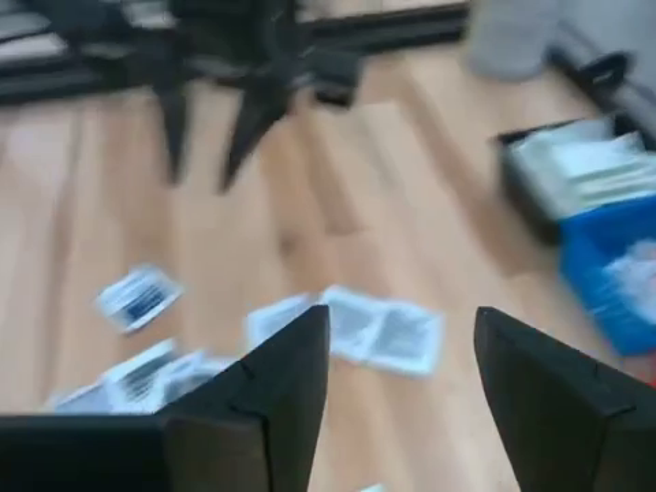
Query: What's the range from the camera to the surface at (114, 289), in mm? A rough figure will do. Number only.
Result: 375
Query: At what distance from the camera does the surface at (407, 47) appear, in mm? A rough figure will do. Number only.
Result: 597
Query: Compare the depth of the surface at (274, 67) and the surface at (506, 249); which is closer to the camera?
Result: surface at (274, 67)
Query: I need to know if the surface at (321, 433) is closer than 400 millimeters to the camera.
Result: yes
